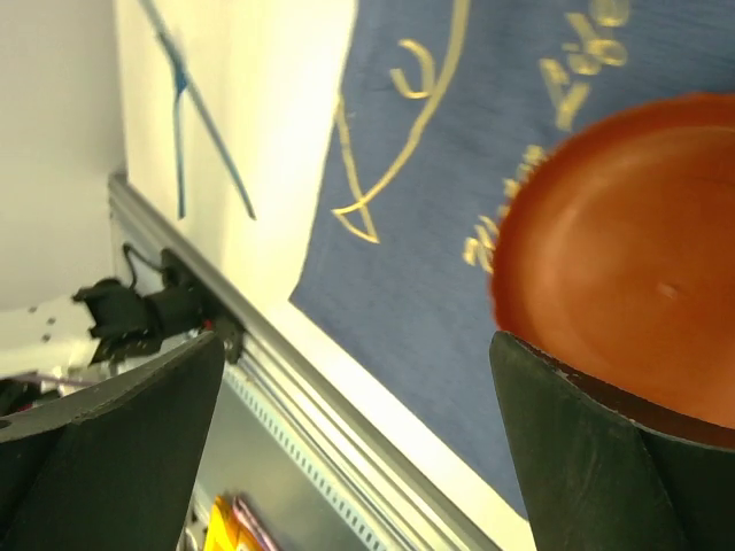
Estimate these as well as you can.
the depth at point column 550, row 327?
Looking through the camera, point column 550, row 327 is about 260 millimeters away.
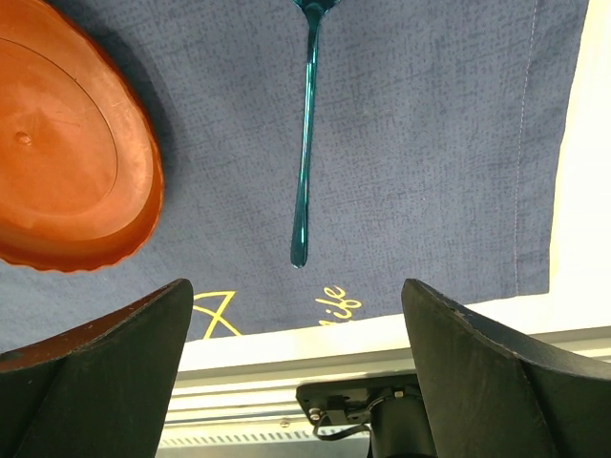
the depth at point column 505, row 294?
Looking through the camera, point column 505, row 294 is about 262 millimeters away.
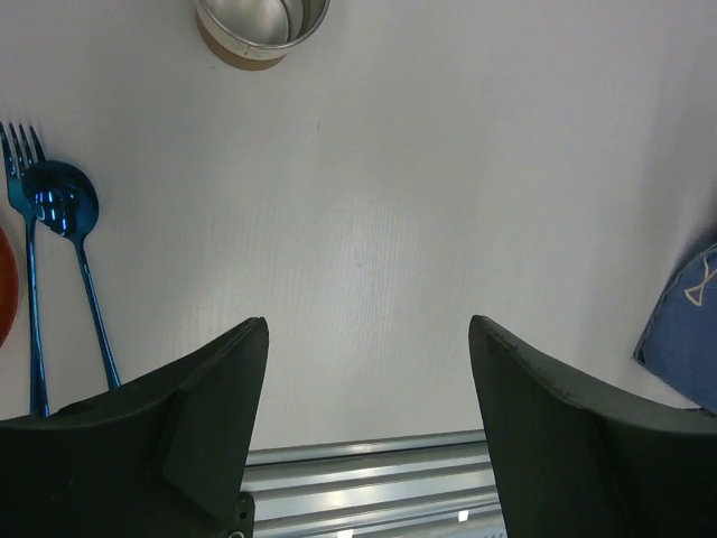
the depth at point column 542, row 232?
Looking through the camera, point column 542, row 232 is about 440 millimeters away.
